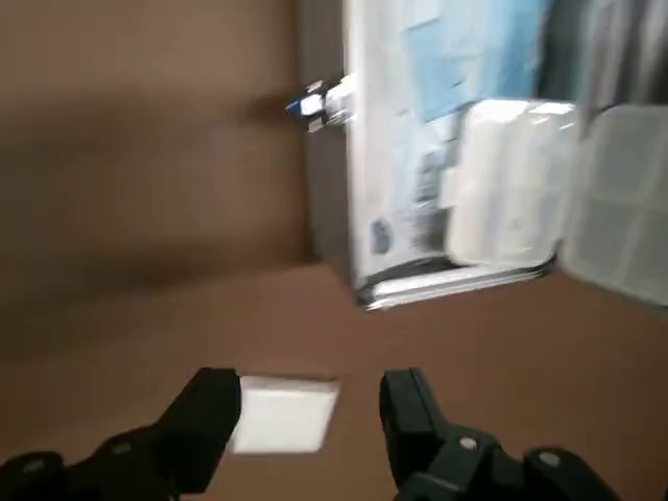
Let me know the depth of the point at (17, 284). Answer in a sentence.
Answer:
From where the picture was taken, the point at (17, 284) is about 29.4 centimetres away.
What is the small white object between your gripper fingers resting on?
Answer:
It is resting on a plain brown surface.
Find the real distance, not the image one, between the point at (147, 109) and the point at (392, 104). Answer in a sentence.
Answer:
Taking depth into account, the point at (147, 109) and the point at (392, 104) are 17.4 centimetres apart.
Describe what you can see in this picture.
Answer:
A blurry view past two black gripper fingers shows a small white item on a brown surface, with an open metal-edged case holding pale plastic containers and blue and white items behind it.
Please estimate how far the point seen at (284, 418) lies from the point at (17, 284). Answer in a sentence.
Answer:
The distance from the point seen at (284, 418) to the point at (17, 284) is 25.3 centimetres.
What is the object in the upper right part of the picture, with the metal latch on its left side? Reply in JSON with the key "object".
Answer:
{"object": "open case"}
